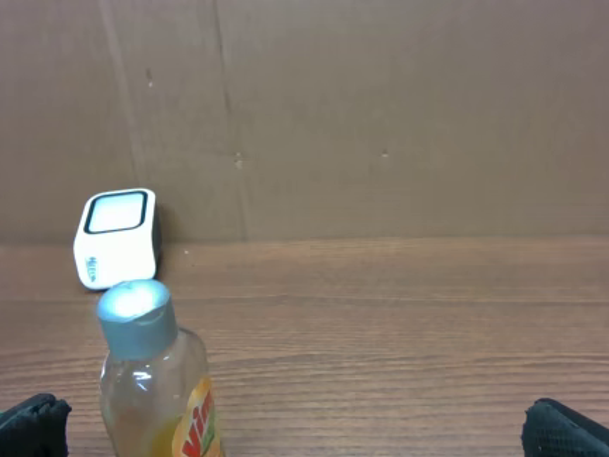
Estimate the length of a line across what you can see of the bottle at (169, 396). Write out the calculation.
Actual span ≈ 4.9 cm
Edge pixels: (101, 412), (210, 388)
Span in pixels = √((210 - 101)² + (412 - 388)²) = 112 px
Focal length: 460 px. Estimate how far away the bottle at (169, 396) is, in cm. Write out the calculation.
Depth = focal length · actual span / span in pixels = 460 · 4.9 / 112 = 20.1 cm
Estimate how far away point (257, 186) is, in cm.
62.7
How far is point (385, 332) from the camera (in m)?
0.43
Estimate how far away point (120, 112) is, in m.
0.60
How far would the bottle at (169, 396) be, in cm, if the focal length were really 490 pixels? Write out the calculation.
Depth = focal length · actual span / span in pixels = 490 · 4.9 / 112 = 21.4 cm
